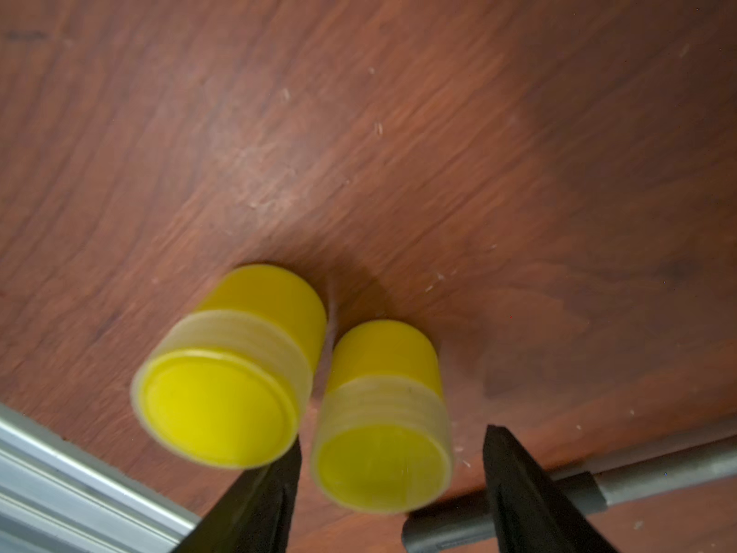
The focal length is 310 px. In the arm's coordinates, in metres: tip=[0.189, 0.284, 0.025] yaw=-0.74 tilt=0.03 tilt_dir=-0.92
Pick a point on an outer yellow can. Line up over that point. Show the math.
Outer yellow can: pixel (225, 382)
Where the gripper would land: (395, 448)
Error right in the image ≈ -0.036 m
Error up in the image ≈ 0.041 m
Image right, in the arm's axes = (cos(yaw), sin(yaw)) = (cos(-0.74), sin(-0.74)) = (0.738, -0.674)
Image up, in the arm's axes = (-sin(yaw), cos(yaw)) = (0.674, 0.738)
Move = error right * image right + error up * image up = -0.036 * (0.738, -0.674) + 0.041 * (0.674, 0.738) = (0.001, 0.055) m
Target = tip + move = (0.189, 0.284) + (0.001, 0.055) = (0.190, 0.339) m
Length of the move = sqrt(0.001^2 + 0.055^2) = 0.055 m
Lined up already (within 0.02 m)? 0.055 >= 0.02, so no
